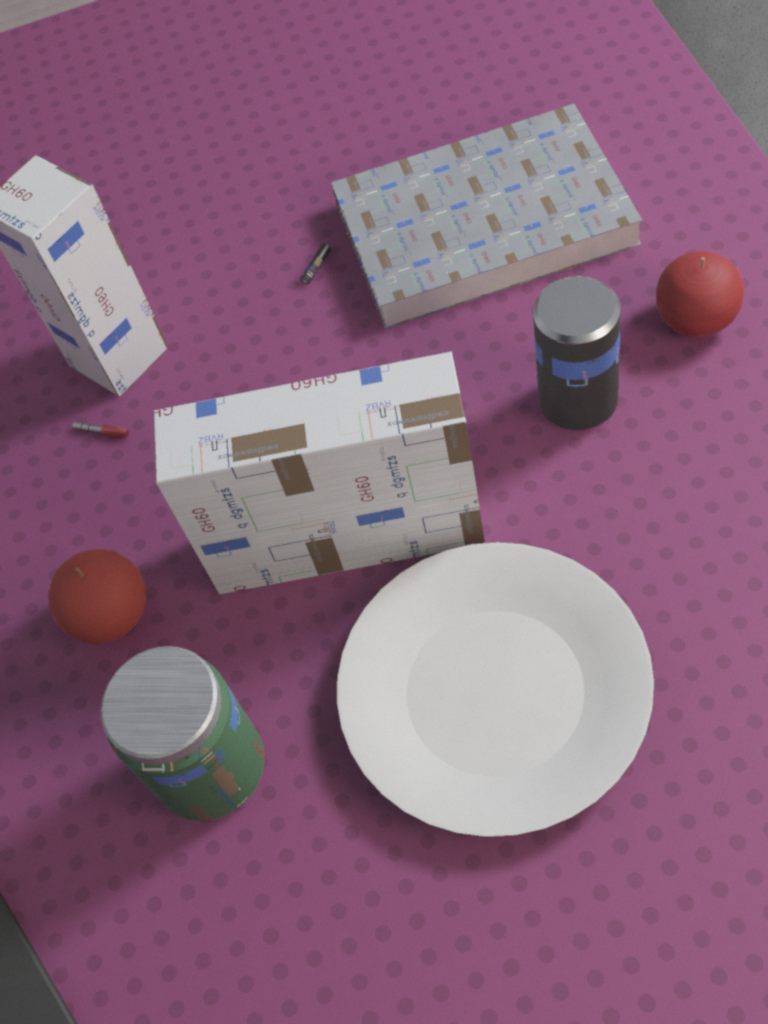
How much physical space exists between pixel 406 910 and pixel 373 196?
650mm

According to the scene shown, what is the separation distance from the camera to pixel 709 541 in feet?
3.114

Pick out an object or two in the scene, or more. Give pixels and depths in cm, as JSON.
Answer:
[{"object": "battery", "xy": [315, 264], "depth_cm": 114.9}, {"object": "plate", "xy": [495, 689], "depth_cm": 90.8}]

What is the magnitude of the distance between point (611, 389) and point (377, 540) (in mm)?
226

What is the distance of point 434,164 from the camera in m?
1.163

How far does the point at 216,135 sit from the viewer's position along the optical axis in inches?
50.30

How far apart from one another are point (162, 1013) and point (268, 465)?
1.236 ft

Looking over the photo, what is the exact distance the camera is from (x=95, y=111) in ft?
4.354

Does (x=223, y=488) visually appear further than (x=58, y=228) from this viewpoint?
No

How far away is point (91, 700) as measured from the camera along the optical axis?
0.958 meters

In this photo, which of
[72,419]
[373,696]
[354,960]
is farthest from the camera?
[72,419]

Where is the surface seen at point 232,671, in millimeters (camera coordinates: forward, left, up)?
(953, 117, -124)

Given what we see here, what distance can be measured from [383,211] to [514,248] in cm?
13.4

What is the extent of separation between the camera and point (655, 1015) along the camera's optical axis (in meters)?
0.781

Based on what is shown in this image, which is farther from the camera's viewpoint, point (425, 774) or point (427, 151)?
point (427, 151)

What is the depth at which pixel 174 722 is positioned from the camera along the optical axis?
79.6 centimetres

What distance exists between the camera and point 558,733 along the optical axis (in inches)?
34.77

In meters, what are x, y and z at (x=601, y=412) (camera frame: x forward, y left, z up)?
(1.001, -0.177, 0.081)
